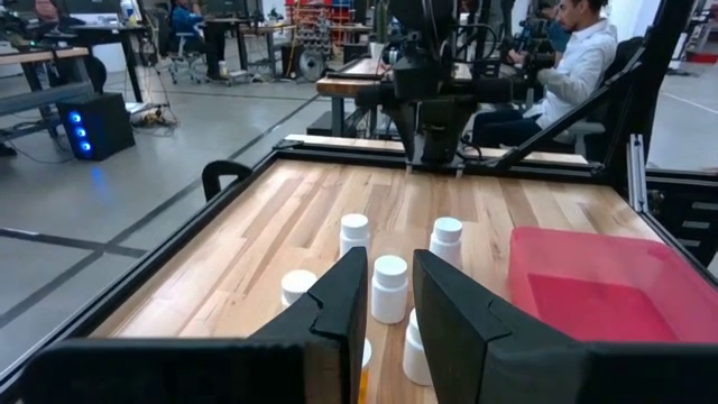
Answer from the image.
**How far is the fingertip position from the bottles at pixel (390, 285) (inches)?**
11 inches

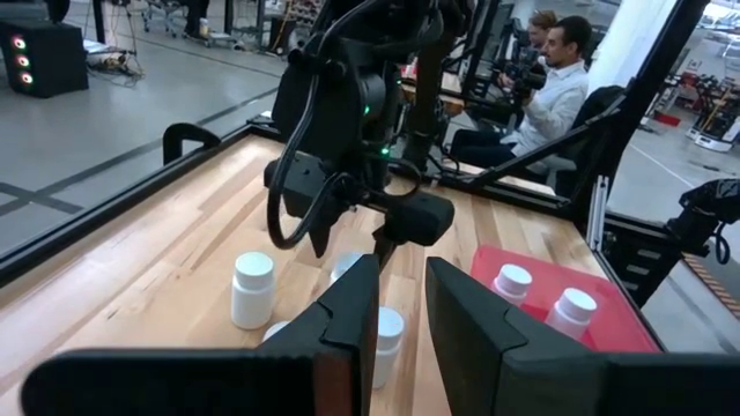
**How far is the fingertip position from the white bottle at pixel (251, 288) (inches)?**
11 inches

